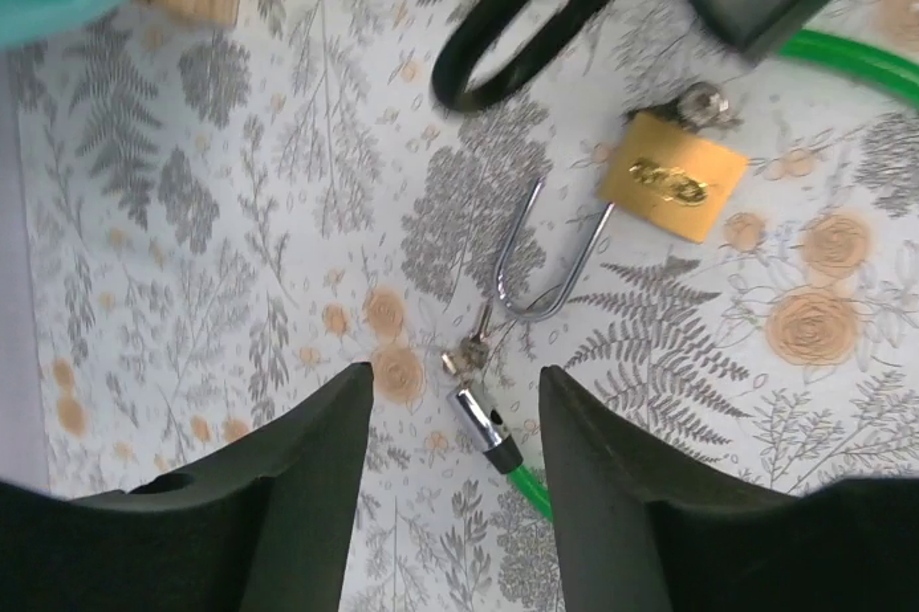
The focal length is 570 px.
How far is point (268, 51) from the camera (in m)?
0.357
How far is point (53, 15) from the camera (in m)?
0.244
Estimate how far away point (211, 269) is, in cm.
41.6
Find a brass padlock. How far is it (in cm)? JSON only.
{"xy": [674, 174], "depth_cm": 27.0}
